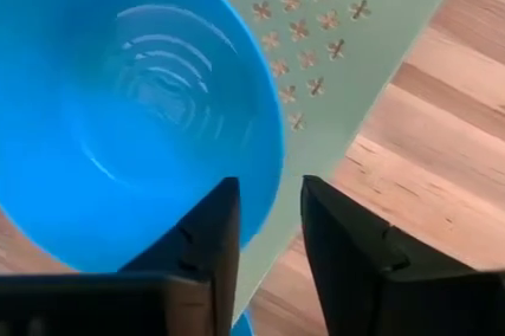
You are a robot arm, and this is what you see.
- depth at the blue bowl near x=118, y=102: 161 mm
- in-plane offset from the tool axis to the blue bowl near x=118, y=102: Left: 61 mm and up: 9 mm
